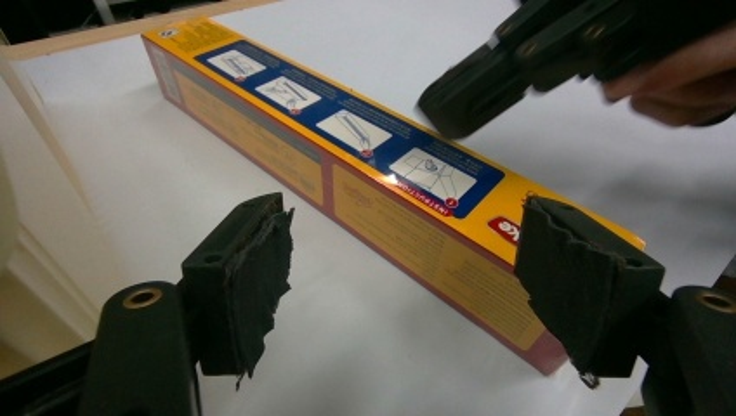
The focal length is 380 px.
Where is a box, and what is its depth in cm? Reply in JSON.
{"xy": [348, 163], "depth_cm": 19.0}
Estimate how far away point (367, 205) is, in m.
0.197
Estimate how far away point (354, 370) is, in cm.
17.2
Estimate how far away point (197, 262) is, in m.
0.070
